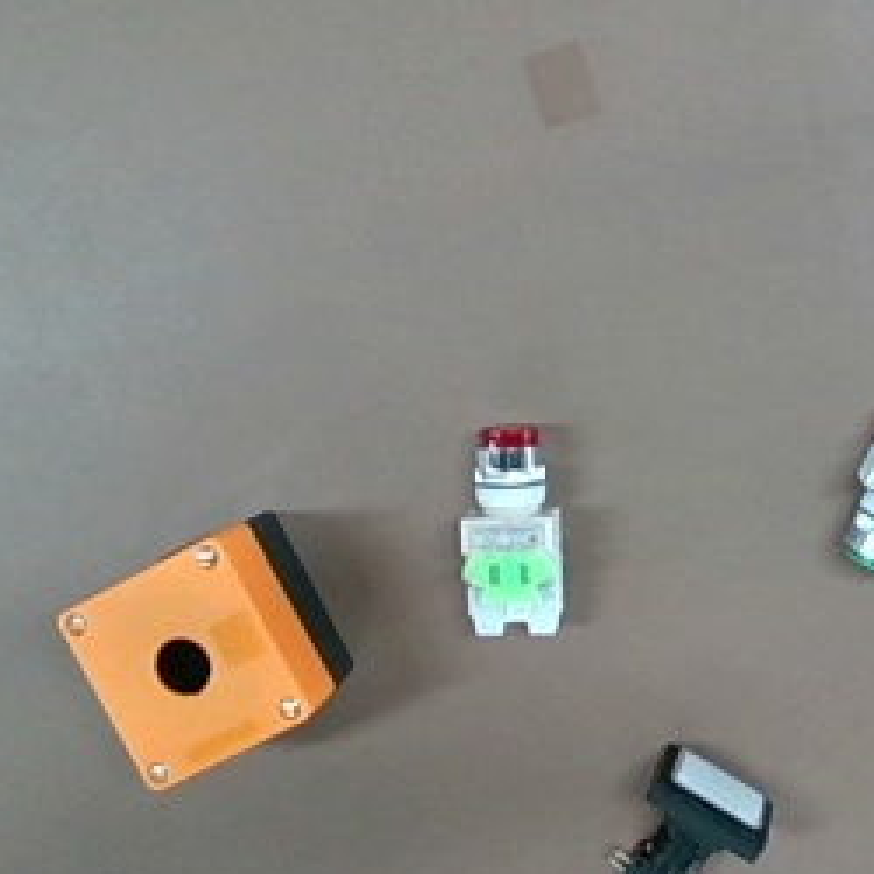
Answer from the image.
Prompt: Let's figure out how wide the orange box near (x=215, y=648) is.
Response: approx. 8.8 cm

